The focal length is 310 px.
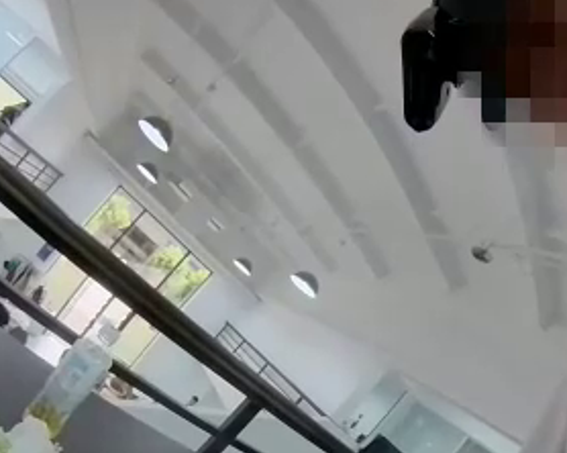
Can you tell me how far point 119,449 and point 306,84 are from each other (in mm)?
4186

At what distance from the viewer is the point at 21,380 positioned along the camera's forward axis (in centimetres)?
41.3

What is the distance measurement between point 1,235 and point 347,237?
7.525 metres

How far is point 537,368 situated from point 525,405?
0.491 m

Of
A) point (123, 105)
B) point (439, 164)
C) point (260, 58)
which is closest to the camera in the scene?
point (439, 164)

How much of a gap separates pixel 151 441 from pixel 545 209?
3453mm

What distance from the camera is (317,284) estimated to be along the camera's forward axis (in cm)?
501.9

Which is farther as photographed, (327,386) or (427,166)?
(327,386)

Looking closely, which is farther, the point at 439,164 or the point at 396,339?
the point at 396,339

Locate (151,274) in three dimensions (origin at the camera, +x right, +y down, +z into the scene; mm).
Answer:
(-3441, 1110, 7702)

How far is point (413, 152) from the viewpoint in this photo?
11.672ft

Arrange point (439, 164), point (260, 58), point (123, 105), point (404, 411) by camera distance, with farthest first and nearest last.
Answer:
point (123, 105) > point (404, 411) > point (260, 58) > point (439, 164)

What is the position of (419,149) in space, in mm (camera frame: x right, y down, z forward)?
(1481, -906, 3472)

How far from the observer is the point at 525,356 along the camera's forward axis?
305.9 centimetres

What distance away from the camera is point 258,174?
5.898 m

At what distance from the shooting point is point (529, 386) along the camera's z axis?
2735mm

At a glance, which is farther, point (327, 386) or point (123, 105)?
point (123, 105)

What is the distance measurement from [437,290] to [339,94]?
3345mm

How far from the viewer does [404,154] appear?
12.179 ft

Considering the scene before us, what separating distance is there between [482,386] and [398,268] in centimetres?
251.3

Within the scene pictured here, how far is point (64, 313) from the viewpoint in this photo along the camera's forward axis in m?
6.505

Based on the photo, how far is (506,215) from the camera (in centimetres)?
297.5

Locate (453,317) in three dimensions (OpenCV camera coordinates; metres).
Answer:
(2.619, 1.225, 4.256)
